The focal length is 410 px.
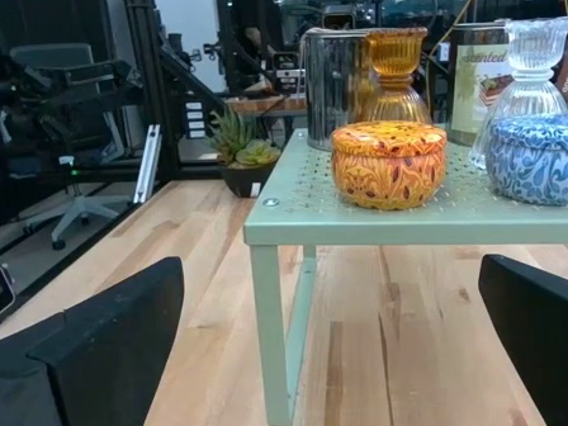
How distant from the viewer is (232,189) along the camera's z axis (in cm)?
66.6

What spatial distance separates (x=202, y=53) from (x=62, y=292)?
6.041 ft

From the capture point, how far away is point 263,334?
242 mm

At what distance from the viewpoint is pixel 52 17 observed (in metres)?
2.86

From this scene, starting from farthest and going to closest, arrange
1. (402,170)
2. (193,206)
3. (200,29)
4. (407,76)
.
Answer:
(200,29) > (193,206) > (407,76) > (402,170)

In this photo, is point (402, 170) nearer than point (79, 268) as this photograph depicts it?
Yes

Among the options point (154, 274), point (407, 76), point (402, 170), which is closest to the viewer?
point (154, 274)

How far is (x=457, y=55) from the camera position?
1.036 feet

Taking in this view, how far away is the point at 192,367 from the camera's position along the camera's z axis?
33.3cm

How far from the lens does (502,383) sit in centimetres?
28.5

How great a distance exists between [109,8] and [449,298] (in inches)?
151.91

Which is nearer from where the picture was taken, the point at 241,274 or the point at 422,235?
the point at 422,235

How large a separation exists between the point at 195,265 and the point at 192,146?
0.35 m

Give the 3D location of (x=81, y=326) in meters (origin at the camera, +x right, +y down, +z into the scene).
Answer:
(-0.033, 0.019, 0.070)

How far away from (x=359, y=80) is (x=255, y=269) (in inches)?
6.48

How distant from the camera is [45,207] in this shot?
275.9 cm

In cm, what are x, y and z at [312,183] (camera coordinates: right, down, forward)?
(1.9, -1.9, 26.1)

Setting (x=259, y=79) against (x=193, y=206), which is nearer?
(x=193, y=206)

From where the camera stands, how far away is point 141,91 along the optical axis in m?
0.73

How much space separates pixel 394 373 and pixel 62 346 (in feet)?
0.94

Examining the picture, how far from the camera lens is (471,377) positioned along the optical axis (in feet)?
0.96

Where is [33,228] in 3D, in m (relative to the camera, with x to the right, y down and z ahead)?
(-1.493, 0.095, 2.532)
